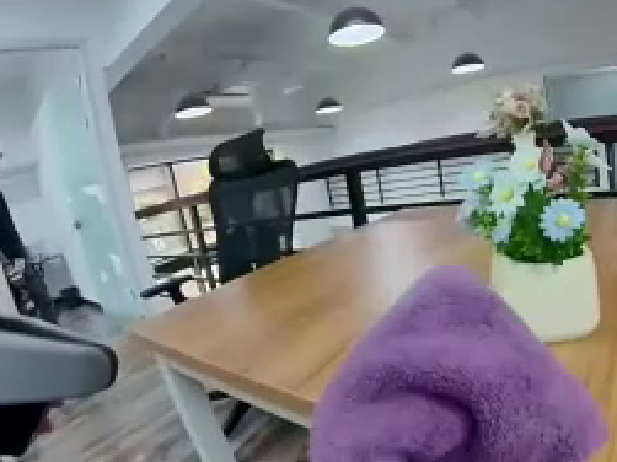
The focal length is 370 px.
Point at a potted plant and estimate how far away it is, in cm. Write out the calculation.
Pixel: (524, 205)
Edges: (458, 213), (586, 215)
Apparent span = sqrt((586 - 458)^2 + (215 - 213)^2) = 128 px
True span ≈ 12.3 cm
Depth = focal length * true span / apparent span = 370 * 12.3 / 128 = 35.6 cm
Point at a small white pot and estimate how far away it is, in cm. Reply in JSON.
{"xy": [551, 296], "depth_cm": 32.9}
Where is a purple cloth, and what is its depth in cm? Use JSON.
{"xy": [448, 384], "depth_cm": 9.7}
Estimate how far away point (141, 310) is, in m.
2.80
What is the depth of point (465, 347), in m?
0.10
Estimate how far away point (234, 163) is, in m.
1.50
